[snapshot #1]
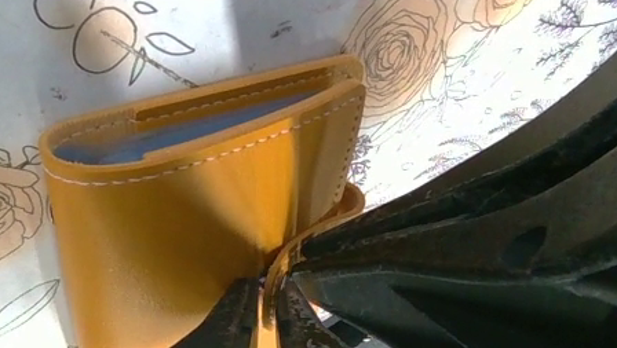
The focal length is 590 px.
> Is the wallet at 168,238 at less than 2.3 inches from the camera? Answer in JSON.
{"value": false}
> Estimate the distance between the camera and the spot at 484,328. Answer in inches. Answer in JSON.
{"value_in": 4.5}
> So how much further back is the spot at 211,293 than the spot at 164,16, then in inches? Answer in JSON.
{"value_in": 1.0}
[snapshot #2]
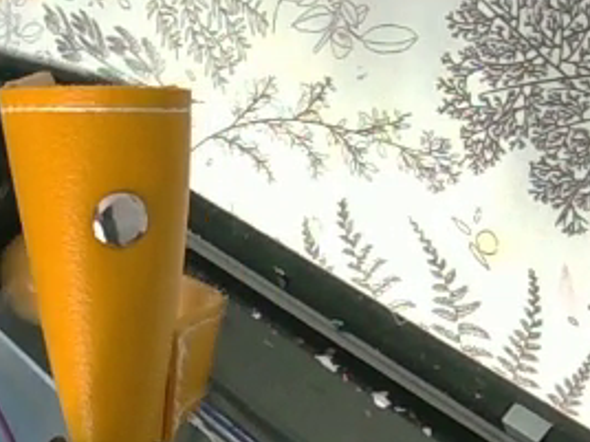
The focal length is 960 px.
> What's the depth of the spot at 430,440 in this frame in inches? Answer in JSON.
{"value_in": 12.9}
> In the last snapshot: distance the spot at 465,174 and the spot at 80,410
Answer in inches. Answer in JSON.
{"value_in": 7.8}
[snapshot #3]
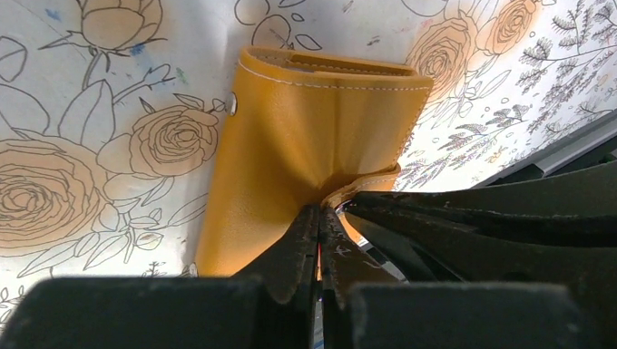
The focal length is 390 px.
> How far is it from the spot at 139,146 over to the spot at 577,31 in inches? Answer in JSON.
{"value_in": 8.5}
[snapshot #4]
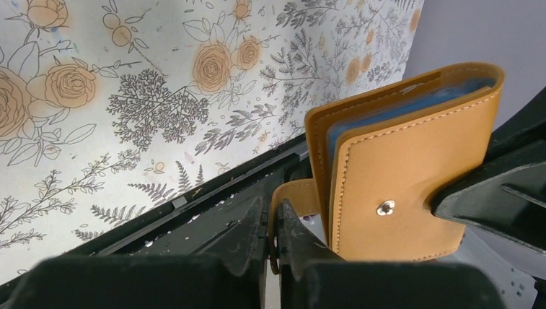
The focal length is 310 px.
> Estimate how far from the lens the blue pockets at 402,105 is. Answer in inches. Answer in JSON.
{"value_in": 4.8}
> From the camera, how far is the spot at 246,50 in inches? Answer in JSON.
{"value_in": 10.9}
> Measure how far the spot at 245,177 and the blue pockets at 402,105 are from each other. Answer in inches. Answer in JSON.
{"value_in": 10.0}
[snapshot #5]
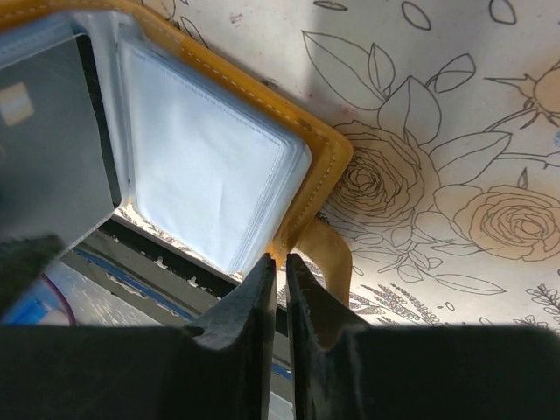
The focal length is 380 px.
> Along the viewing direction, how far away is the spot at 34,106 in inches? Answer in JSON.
{"value_in": 4.6}
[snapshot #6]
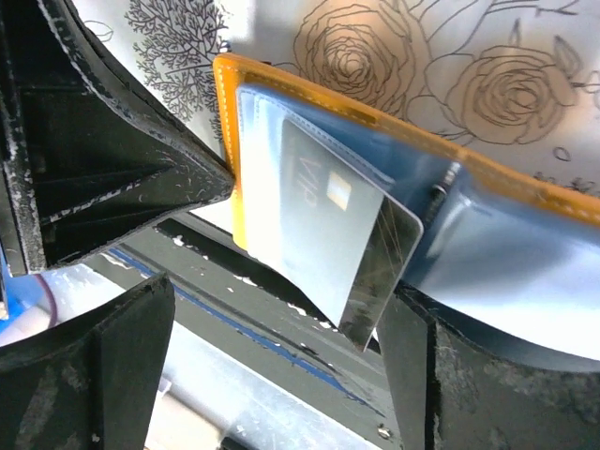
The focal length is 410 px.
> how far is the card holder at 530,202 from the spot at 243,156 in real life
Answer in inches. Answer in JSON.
{"value_in": 3.7}
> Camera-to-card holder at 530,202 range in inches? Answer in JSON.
{"value_in": 4.0}
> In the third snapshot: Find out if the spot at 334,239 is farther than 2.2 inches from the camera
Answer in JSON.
{"value": true}
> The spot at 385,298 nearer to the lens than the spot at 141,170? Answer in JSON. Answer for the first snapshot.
{"value": false}
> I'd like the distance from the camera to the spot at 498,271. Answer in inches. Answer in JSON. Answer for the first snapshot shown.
{"value_in": 3.6}
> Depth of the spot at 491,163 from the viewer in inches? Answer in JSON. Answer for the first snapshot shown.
{"value_in": 4.7}
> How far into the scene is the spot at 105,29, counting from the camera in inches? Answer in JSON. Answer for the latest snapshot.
{"value_in": 6.1}
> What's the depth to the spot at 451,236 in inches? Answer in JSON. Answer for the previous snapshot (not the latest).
{"value_in": 4.4}
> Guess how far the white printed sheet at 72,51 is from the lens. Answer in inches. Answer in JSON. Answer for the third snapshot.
{"value_in": 3.5}
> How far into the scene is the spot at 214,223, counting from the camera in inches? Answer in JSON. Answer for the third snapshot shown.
{"value_in": 5.3}
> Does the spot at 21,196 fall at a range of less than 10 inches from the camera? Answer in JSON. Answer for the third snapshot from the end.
{"value": true}
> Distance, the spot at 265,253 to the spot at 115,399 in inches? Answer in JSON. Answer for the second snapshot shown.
{"value_in": 10.1}
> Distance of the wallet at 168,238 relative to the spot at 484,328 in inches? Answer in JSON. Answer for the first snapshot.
{"value_in": 2.5}
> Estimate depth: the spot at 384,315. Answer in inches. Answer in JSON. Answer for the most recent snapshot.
{"value_in": 5.4}
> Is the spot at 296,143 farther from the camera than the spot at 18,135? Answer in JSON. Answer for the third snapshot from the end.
{"value": true}
